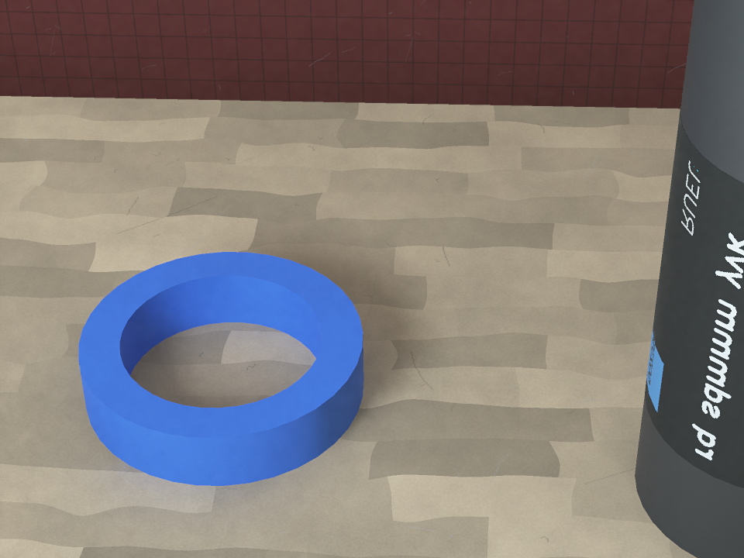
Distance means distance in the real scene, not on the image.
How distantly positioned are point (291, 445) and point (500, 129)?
0.785ft

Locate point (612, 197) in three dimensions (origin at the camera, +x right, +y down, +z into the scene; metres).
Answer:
(0.106, -0.036, 0.734)

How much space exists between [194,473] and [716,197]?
8.60 inches

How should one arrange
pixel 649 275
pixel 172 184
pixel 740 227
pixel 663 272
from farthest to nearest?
pixel 172 184, pixel 649 275, pixel 663 272, pixel 740 227

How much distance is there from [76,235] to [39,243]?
0.052ft

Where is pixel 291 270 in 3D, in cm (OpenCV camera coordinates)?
(-3.2, -0.4, 65.7)

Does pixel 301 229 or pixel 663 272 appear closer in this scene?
pixel 663 272

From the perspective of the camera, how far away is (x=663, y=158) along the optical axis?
75.7 cm

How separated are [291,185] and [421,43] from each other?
1.182 feet

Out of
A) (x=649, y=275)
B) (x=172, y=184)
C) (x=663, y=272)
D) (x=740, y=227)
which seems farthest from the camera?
(x=172, y=184)

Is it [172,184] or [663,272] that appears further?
[172,184]

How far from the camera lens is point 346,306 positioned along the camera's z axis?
639 mm

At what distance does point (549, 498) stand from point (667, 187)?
7.93 inches

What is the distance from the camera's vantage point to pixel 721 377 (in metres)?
0.519

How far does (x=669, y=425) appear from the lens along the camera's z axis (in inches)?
21.71

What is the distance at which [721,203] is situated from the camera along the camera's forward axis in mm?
486

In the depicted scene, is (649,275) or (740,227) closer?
(740,227)

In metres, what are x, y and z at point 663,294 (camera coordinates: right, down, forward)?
(0.094, 0.005, 0.535)

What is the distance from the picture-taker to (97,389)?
0.604 meters

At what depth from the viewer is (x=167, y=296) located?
65.1 cm

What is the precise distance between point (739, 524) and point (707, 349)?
0.069 metres

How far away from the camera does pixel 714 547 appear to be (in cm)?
56.2

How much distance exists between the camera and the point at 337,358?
61.6 centimetres
